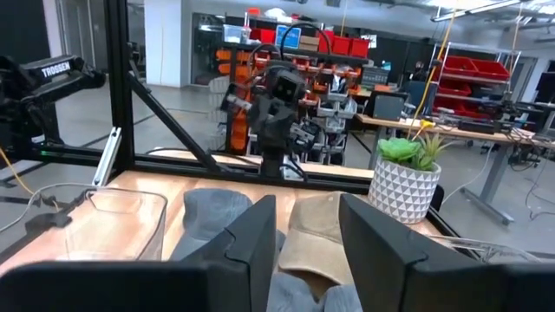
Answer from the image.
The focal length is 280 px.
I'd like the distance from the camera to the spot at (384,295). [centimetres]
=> 6.9cm
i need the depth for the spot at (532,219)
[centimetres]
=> 253.2cm
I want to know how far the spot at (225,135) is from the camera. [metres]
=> 2.846m
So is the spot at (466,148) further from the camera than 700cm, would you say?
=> No
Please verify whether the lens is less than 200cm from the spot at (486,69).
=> No
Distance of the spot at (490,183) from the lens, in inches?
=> 103.6in
